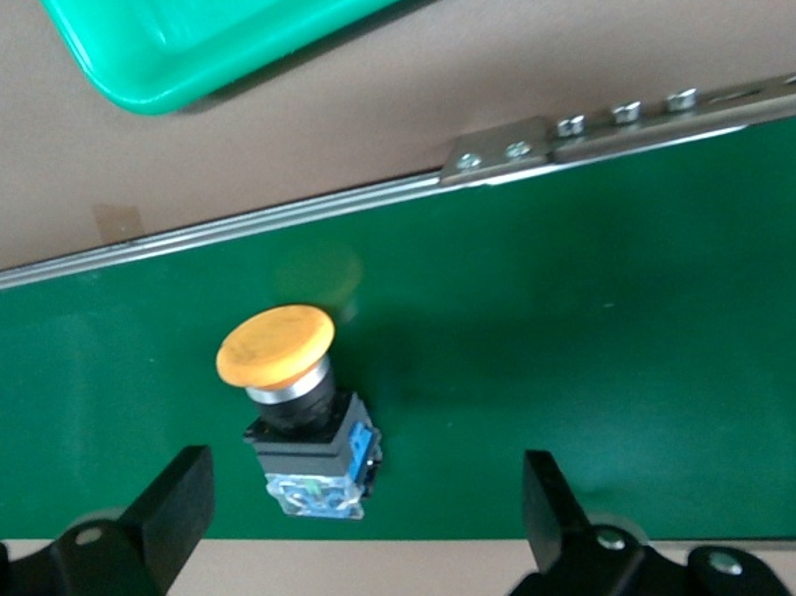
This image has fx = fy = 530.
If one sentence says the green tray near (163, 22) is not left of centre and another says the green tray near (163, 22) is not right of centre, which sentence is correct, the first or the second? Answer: the second
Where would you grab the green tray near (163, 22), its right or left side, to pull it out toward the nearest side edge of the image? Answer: left
